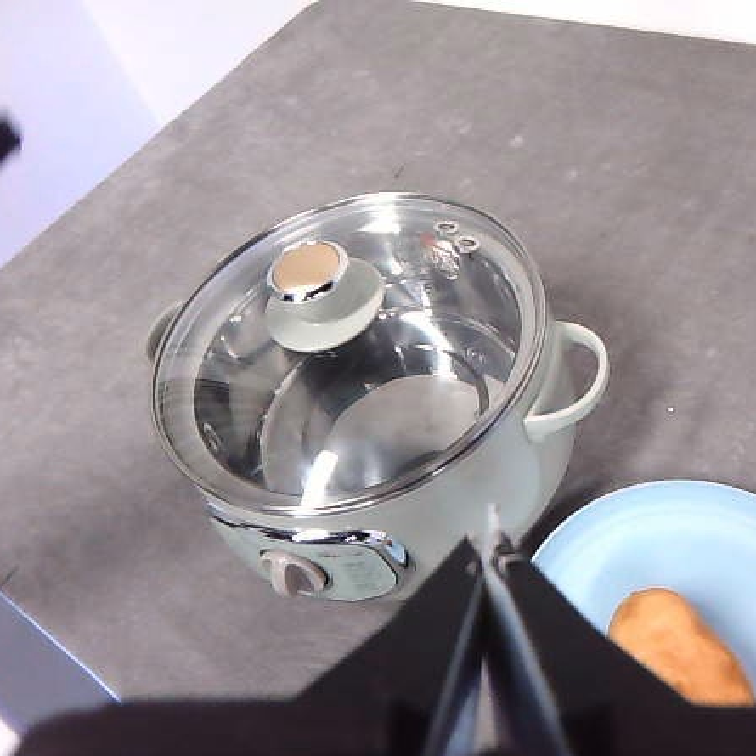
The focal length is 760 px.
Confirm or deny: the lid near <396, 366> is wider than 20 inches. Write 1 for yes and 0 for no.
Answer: 0
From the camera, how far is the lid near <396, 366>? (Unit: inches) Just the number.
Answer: 22.7
